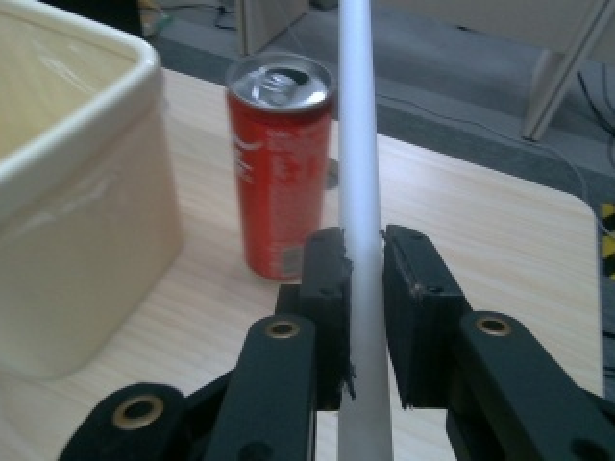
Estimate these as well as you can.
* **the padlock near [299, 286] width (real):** Padlock not visible.
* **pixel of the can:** [281, 164]
